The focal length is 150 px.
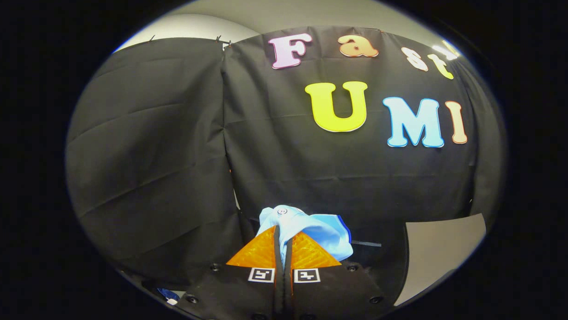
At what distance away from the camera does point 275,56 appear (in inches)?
26.56

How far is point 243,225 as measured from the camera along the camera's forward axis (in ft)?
2.79

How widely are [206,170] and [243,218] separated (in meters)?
0.42

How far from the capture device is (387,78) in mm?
533

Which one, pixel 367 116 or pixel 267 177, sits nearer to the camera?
pixel 367 116

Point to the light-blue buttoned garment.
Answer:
(306, 227)

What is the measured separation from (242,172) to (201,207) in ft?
1.06

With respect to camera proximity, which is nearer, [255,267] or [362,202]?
[255,267]

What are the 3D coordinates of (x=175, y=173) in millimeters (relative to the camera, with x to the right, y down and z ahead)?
(-515, 70, 568)

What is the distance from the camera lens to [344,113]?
69.6cm

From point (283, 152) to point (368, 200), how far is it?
0.57 m

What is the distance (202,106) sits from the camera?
67.7cm

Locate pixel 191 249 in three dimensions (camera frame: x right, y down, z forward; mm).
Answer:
(-520, 559, 544)

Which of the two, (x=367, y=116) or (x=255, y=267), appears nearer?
(x=255, y=267)

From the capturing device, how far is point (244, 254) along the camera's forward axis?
8.4 centimetres

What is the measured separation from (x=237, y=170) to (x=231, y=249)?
59.1 cm

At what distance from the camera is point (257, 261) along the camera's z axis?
0.245 feet

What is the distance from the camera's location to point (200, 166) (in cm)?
68.2
